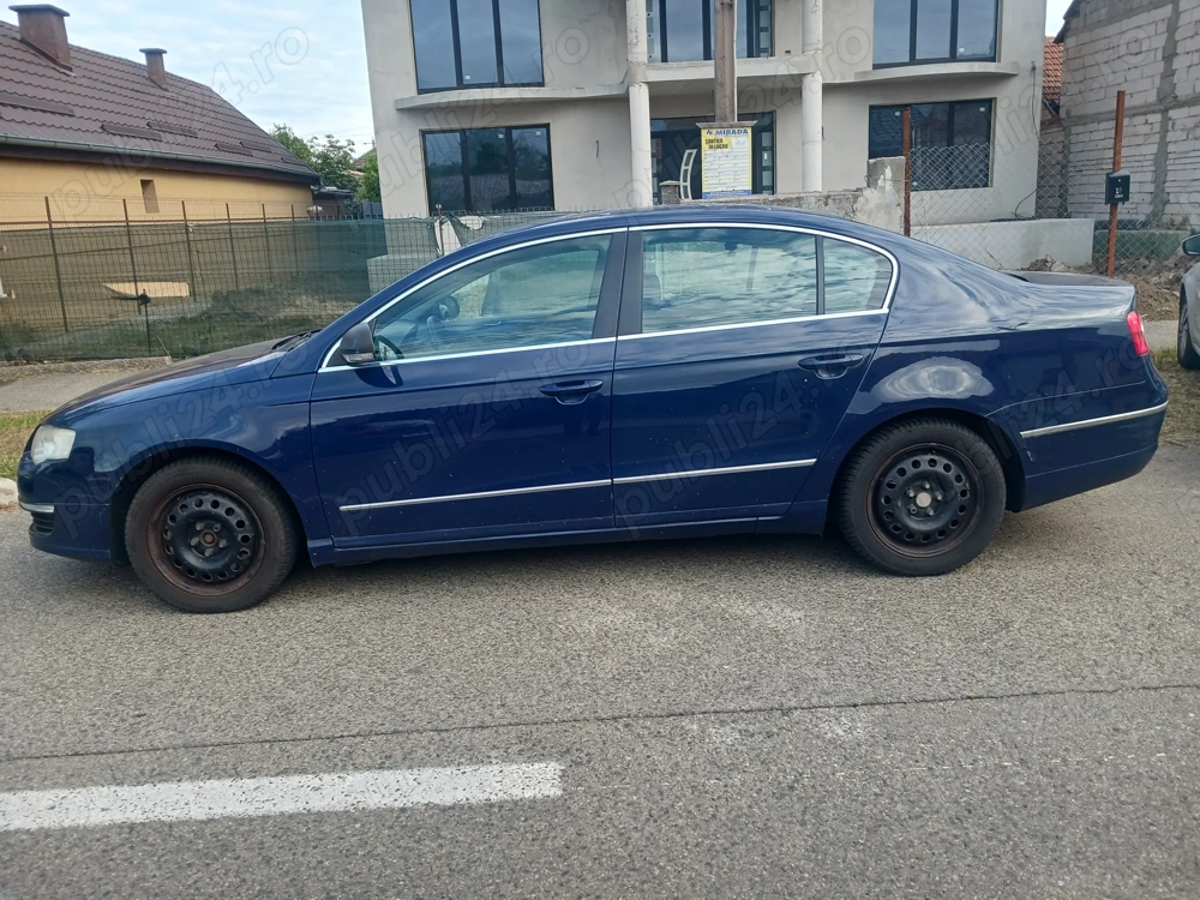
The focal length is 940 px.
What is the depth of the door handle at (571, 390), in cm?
339.2
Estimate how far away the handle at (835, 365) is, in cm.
338.1
